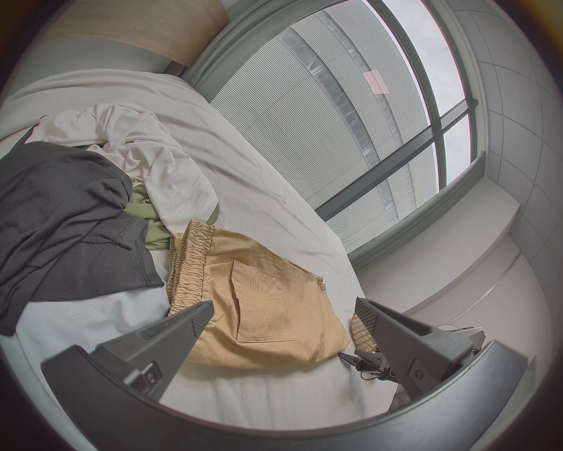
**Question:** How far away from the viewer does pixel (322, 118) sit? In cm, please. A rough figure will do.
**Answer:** 98 centimeters

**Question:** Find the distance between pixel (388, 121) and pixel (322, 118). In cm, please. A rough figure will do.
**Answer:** 64 centimeters

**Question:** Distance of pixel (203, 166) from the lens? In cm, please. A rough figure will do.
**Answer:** 35 centimeters

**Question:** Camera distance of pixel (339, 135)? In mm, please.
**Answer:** 1069 millimeters

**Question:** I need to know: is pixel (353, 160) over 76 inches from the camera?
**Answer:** no

